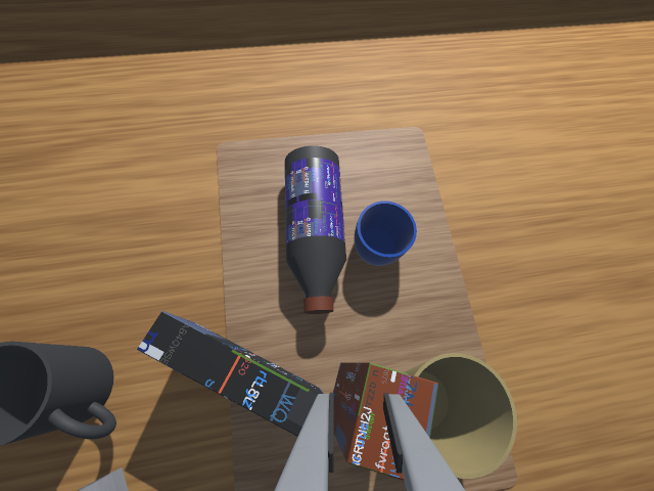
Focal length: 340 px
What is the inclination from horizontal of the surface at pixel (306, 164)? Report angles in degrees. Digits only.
15
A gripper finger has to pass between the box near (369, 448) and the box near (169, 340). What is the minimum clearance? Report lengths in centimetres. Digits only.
1.4
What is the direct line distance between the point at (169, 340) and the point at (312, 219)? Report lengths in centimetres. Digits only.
16.5
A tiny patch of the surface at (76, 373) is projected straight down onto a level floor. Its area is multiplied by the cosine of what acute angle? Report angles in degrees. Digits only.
90
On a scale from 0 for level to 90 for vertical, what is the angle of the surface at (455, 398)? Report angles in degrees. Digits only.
82
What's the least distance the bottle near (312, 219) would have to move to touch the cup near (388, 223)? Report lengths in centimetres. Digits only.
1.1
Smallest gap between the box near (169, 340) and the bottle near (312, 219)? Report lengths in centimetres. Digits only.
5.7
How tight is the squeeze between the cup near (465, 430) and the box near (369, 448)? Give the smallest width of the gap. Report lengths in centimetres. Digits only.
0.3
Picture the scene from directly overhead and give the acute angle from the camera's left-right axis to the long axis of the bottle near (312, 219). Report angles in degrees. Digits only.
87
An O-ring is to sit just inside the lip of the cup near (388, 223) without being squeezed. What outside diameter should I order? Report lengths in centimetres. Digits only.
5.6
